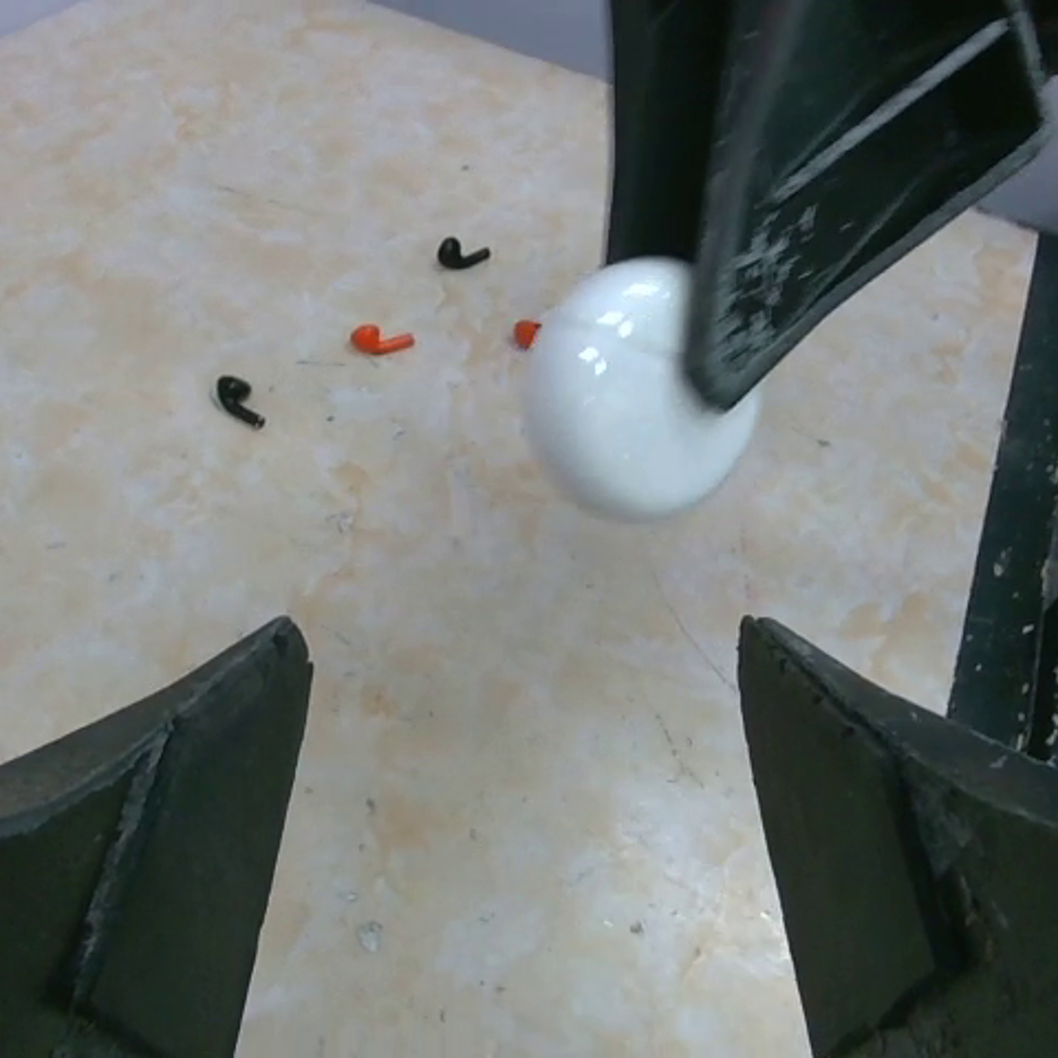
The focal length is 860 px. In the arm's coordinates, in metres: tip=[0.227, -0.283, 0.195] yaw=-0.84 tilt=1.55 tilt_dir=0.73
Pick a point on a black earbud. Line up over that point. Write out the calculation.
Black earbud: at (239, 397)
Spot straight below the gripper: (497, 923)
Gap right in the picture: about -0.130 m
Gap up in the picture: about 0.229 m
Picture right, in the arm's axes = (cos(yaw), sin(yaw)) = (cos(-0.84), sin(-0.84)) = (0.667, -0.745)
Picture up, in the arm's axes = (-sin(yaw), cos(yaw)) = (0.745, 0.667)
Move = gap right * picture right + gap up * picture up = -0.130 * (0.667, -0.745) + 0.229 * (0.745, 0.667) = (0.084, 0.250) m
Target = tip + move = (0.227, -0.283) + (0.084, 0.250) = (0.311, -0.033) m
Length of the move = sqrt(0.084^2 + 0.250^2) = 0.264 m
Lined up to begin with (within 0.02 m)? 0.264 >= 0.02, so no
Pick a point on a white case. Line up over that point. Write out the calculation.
White case: at (629, 397)
Spot straight below the gripper: (497, 923)
Gap right in the picture: about 0.017 m
Gap up in the picture: about 0.032 m
Picture right, in the arm's axes = (cos(yaw), sin(yaw)) = (cos(-0.84), sin(-0.84)) = (0.667, -0.745)
Picture up, in the arm's axes = (-sin(yaw), cos(yaw)) = (0.745, 0.667)
Move = gap right * picture right + gap up * picture up = 0.017 * (0.667, -0.745) + 0.032 * (0.745, 0.667) = (0.035, 0.009) m
Target = tip + move = (0.227, -0.283) + (0.035, 0.009) = (0.262, -0.274) m
Length of the move = sqrt(0.035^2 + 0.009^2) = 0.036 m
Lined up to begin with (within 0.02 m)? 0.036 >= 0.02, so no
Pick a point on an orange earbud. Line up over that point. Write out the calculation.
Orange earbud: at (382, 340)
Spot straight below the gripper: (497, 923)
Gap right in the picture: about -0.068 m
Gap up in the picture: about 0.282 m
Picture right, in the arm's axes = (cos(yaw), sin(yaw)) = (cos(-0.84), sin(-0.84)) = (0.667, -0.745)
Picture up, in the arm's axes = (-sin(yaw), cos(yaw)) = (0.745, 0.667)
Move = gap right * picture right + gap up * picture up = -0.068 * (0.667, -0.745) + 0.282 * (0.745, 0.667) = (0.165, 0.239) m
Target = tip + move = (0.227, -0.283) + (0.165, 0.239) = (0.392, -0.044) m
Length of the move = sqrt(0.165^2 + 0.239^2) = 0.290 m
Lined up to begin with (within 0.02 m)? 0.290 >= 0.02, so no
